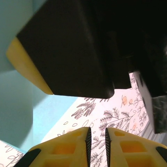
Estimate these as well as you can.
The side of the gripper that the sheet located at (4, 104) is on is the left.
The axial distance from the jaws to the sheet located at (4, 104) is 1.0 centimeters.
